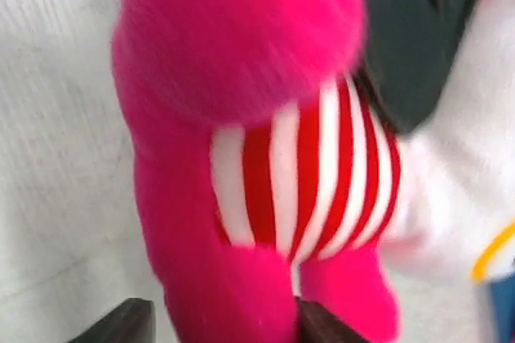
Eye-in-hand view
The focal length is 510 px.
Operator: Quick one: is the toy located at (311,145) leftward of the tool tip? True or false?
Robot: False.
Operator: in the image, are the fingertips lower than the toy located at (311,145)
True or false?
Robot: True.
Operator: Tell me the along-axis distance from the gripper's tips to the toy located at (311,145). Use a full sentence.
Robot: Counting only the direction the gripper points, the toy located at (311,145) is ahead of the jaw tips by 14 millimetres.
